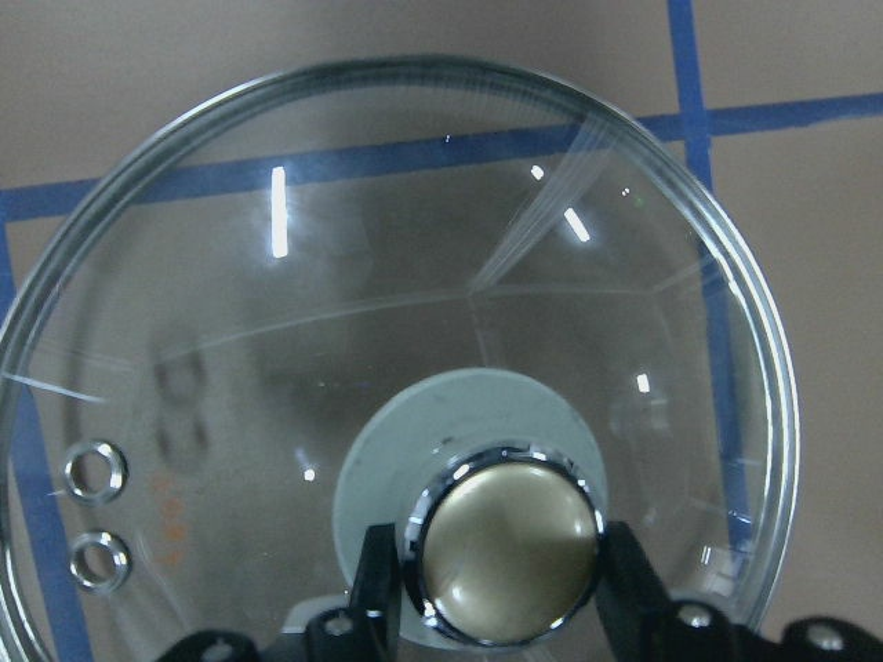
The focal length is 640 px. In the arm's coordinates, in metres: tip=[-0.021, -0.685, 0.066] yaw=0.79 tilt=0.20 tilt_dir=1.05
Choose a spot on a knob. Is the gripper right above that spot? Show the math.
Knob: pixel (505, 545)
Where the gripper would land: (494, 562)
Offset right in the image: about -0.006 m
Offset up in the image: about 0.016 m
Image right, in the arm's axes = (cos(yaw), sin(yaw)) = (cos(0.79), sin(0.79)) = (0.704, 0.710)
Image up, in the arm's axes = (-sin(yaw), cos(yaw)) = (-0.710, 0.704)
Move = offset right * image right + offset up * image up = -0.006 * (0.704, 0.710) + 0.016 * (-0.710, 0.704) = (-0.016, 0.007) m
Goal = tip + move = (-0.021, -0.685) + (-0.016, 0.007) = (-0.037, -0.678) m
Length of the move = sqrt((-0.016)^2 + 0.007^2) = 0.017 m
Lined up (within 0.02 m)? 0.017 < 0.02, so yes
